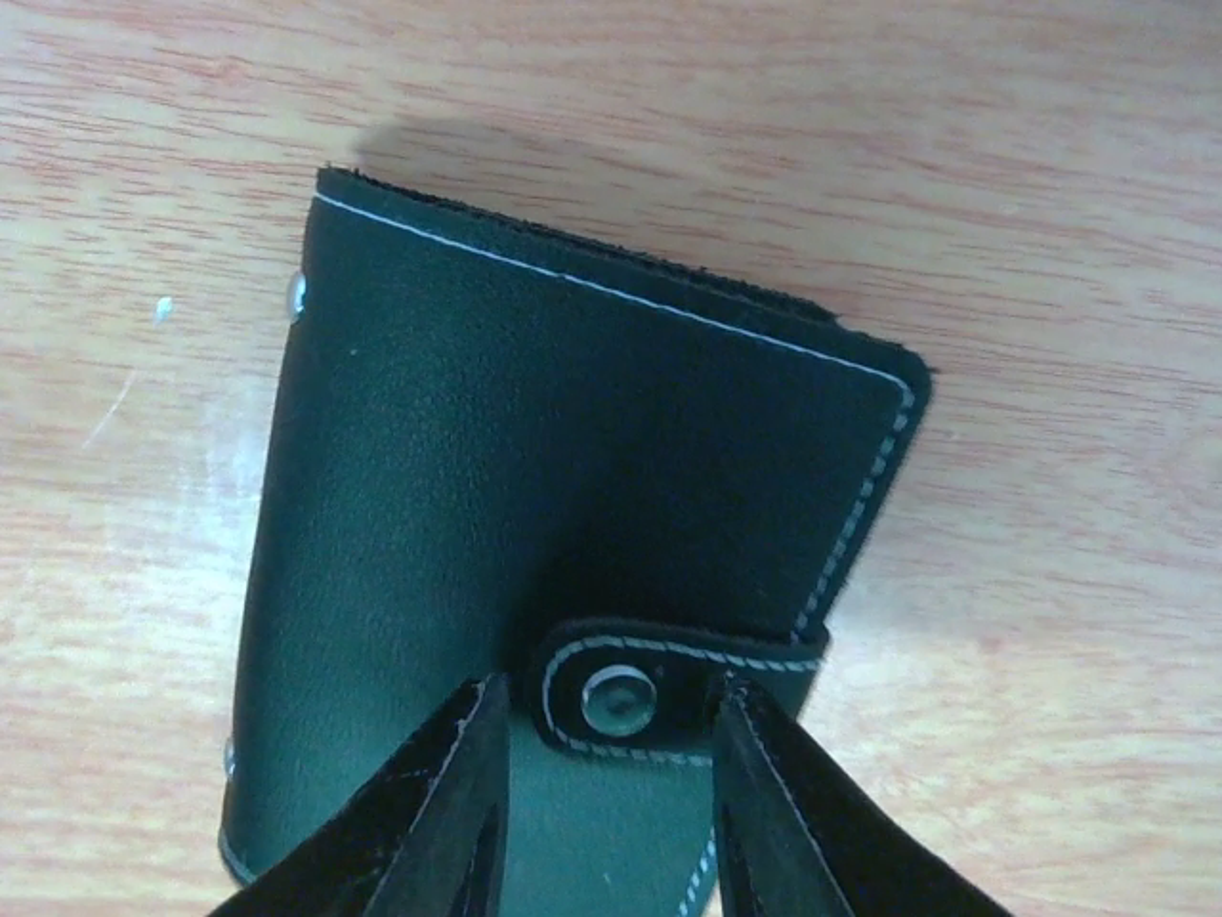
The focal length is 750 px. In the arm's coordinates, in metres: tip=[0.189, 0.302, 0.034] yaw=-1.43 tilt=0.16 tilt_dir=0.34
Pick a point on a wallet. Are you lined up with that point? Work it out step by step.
Wallet: at (587, 469)
Where the gripper would land: (611, 712)
Error right in the image ≈ -0.004 m
Error up in the image ≈ 0.032 m
Image right, in the arm's axes = (cos(yaw), sin(yaw)) = (cos(-1.43), sin(-1.43)) = (0.140, -0.990)
Image up, in the arm's axes = (-sin(yaw), cos(yaw)) = (0.990, 0.140)
Move = error right * image right + error up * image up = -0.004 * (0.140, -0.990) + 0.032 * (0.990, 0.140) = (0.031, 0.008) m
Goal = tip + move = (0.189, 0.302) + (0.031, 0.008) = (0.220, 0.310) m
Distance to move = sqrt(0.031^2 + 0.008^2) = 0.032 m
Lined up (within 0.02 m)? 0.032 >= 0.02, so no
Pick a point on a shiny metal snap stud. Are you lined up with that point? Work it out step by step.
Shiny metal snap stud: at (617, 696)
Where the gripper would land: (611, 712)
Error right in the image ≈ 0.000 m
Error up in the image ≈ 0.003 m
Image right, in the arm's axes = (cos(yaw), sin(yaw)) = (cos(-1.43), sin(-1.43)) = (0.140, -0.990)
Image up, in the arm's axes = (-sin(yaw), cos(yaw)) = (0.990, 0.140)
Move = error right * image right + error up * image up = 0.000 * (0.140, -0.990) + 0.003 * (0.990, 0.140) = (0.003, 0.000) m
Goal = tip + move = (0.189, 0.302) + (0.003, 0.000) = (0.192, 0.302) m
Distance to move = sqrt(0.003^2 + 0.000^2) = 0.003 m
Lined up (within 0.02 m)? 0.003 < 0.02, so yes
